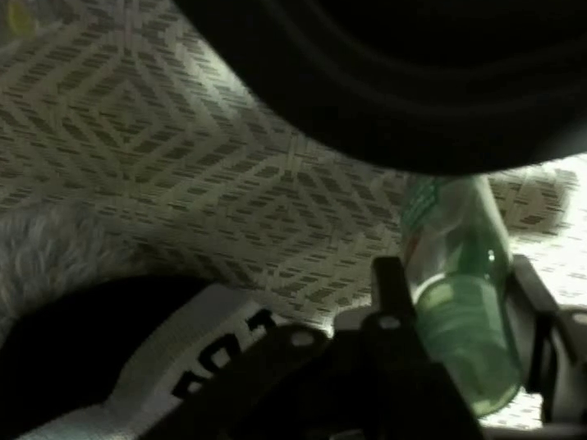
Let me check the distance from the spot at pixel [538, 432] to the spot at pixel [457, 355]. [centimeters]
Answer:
4.4 centimeters
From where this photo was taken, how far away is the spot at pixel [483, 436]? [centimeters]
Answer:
8.4 centimeters
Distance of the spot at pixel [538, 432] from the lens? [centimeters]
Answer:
9.3 centimeters
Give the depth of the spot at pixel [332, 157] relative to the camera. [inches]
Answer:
9.1 inches
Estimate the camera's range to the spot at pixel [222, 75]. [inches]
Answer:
8.8 inches
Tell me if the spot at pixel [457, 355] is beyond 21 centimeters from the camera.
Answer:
No
